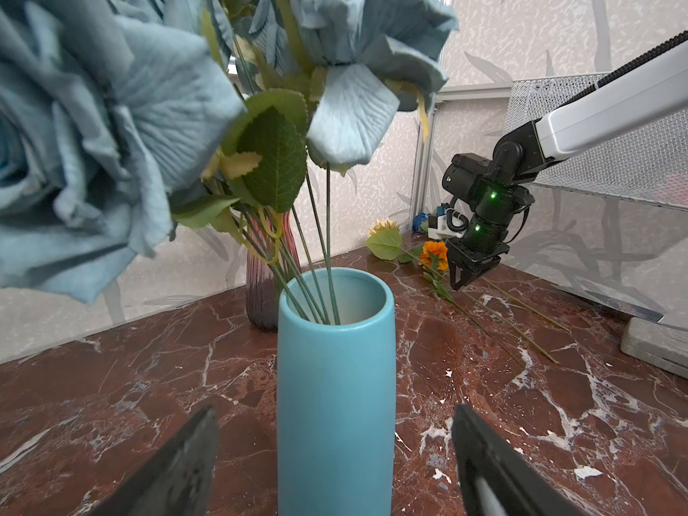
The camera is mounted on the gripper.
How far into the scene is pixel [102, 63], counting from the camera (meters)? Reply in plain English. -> Pixel [102, 63] lies at roughly 0.064 m from the camera.
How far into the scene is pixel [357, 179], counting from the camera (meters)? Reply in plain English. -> Pixel [357, 179] lies at roughly 0.785 m from the camera.
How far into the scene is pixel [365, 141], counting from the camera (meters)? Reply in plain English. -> Pixel [365, 141] lies at roughly 0.131 m from the camera.
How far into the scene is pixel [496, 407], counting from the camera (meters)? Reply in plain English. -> Pixel [496, 407] lies at roughly 0.373 m from the camera.
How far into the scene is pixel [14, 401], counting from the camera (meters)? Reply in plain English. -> Pixel [14, 401] lies at roughly 0.351 m from the camera.
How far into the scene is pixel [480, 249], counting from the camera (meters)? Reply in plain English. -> Pixel [480, 249] lies at roughly 0.505 m from the camera.
